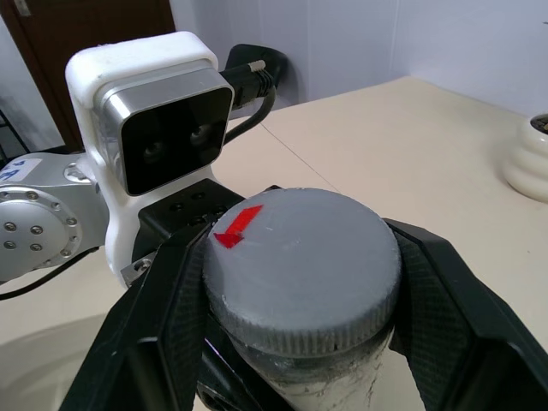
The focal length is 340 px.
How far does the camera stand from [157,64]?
102mm

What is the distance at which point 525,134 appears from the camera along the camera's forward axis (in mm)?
377

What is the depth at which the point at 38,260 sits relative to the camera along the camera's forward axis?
17.7cm

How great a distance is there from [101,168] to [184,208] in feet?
0.105

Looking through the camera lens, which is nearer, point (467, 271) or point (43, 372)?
point (467, 271)

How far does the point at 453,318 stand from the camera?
61 millimetres

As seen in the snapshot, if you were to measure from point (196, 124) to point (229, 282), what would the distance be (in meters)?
0.059

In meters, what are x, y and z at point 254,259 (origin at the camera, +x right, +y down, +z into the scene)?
(-0.003, 0.013, 0.080)

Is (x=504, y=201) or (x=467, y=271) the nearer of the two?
(x=467, y=271)

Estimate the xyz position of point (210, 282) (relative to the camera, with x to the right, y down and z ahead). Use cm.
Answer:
(-1.3, 1.8, 7.8)

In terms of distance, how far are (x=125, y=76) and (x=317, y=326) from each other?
85 mm

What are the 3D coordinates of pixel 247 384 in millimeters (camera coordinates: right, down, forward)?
(-6, 48, 90)

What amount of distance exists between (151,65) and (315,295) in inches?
3.18

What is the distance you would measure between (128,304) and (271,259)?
32 mm

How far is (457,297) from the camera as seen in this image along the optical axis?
2.40 inches

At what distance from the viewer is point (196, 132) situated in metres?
0.117

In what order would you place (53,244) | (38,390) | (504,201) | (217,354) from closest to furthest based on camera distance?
(217,354) → (53,244) → (38,390) → (504,201)

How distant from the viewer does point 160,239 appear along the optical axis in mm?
121

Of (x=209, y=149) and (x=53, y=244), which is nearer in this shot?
(x=209, y=149)

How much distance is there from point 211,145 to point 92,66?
4.8cm

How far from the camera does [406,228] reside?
8.7cm

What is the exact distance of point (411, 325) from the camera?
0.075 metres

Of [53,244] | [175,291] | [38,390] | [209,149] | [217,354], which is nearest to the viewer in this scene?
[175,291]
